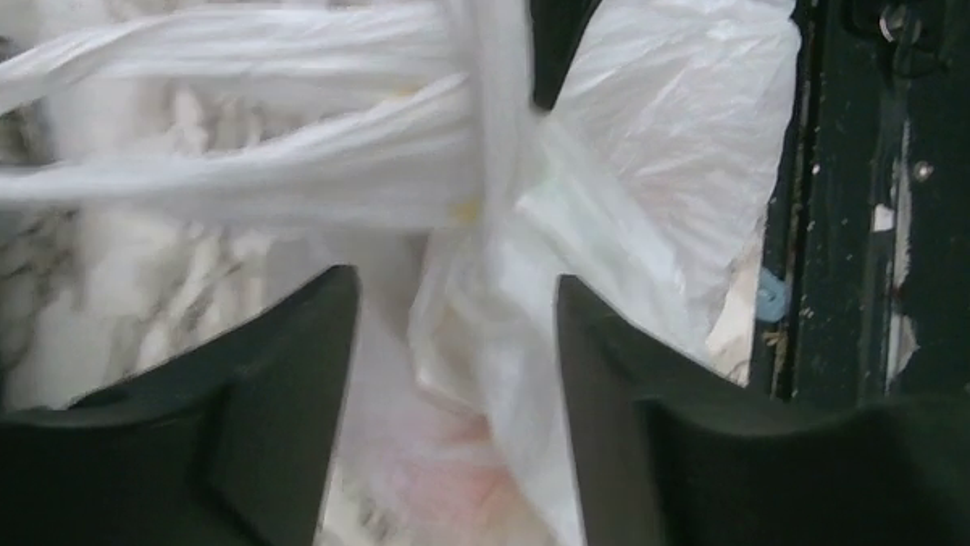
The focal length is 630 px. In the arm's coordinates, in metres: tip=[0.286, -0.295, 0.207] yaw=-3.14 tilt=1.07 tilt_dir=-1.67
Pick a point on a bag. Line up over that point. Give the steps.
Bag: at (438, 441)
Where the gripper would land: (426, 302)
Gap right in the picture ≈ 0.008 m
Gap up in the picture ≈ -0.050 m
Picture right, in the arm's axes = (cos(yaw), sin(yaw)) = (cos(-3.14), sin(-3.14)) = (-1.000, -0.002)
Picture up, in the arm's axes = (-sin(yaw), cos(yaw)) = (0.002, -1.000)
Move = gap right · picture right + gap up · picture up = 0.008 · (-1.000, -0.002) + (-0.050) · (0.002, -1.000) = (-0.008, 0.050) m
Target = tip + move = (0.286, -0.295) + (-0.008, 0.050) = (0.278, -0.245) m
Length of the move = √((-0.008)² + 0.050²) = 0.051 m
Already lined up (within 0.02 m)? 0.051 ≥ 0.02, so no
